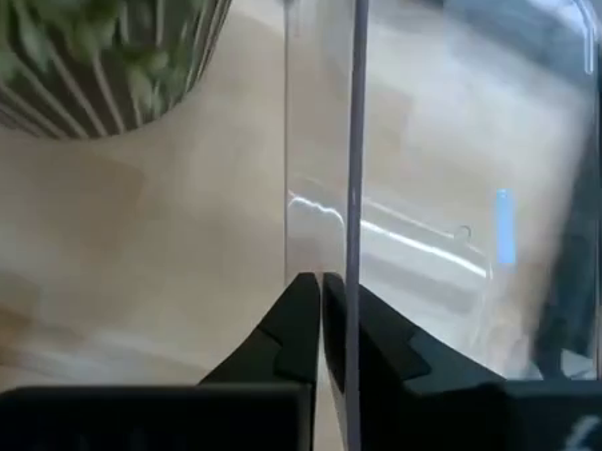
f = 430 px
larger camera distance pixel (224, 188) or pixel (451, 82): pixel (451, 82)
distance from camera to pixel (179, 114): 8.0 inches
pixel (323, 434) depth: 8.4 inches
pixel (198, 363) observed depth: 7.9 inches
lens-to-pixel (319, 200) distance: 8.8 inches
